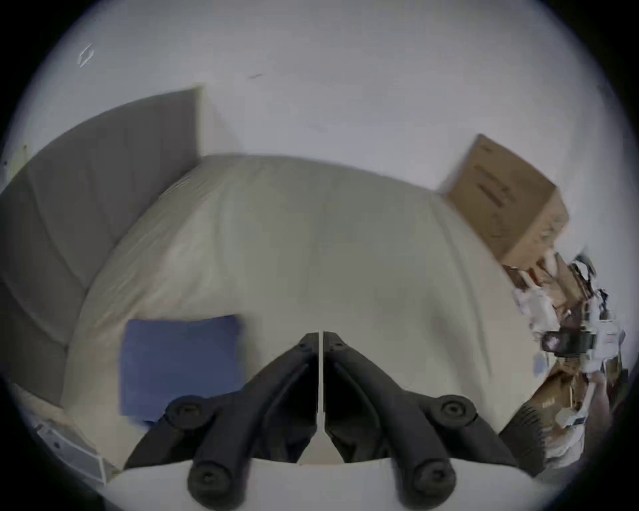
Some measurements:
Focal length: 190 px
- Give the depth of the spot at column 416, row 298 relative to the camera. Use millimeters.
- 396 mm
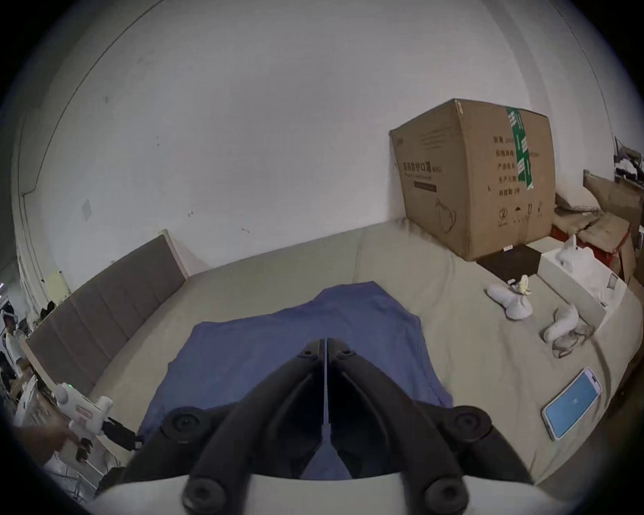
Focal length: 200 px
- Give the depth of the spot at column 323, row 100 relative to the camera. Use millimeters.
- 827 mm
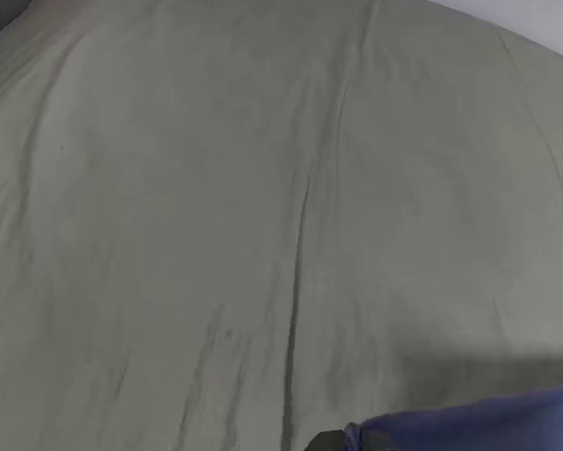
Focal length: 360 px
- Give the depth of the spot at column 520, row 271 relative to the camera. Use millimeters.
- 256 mm
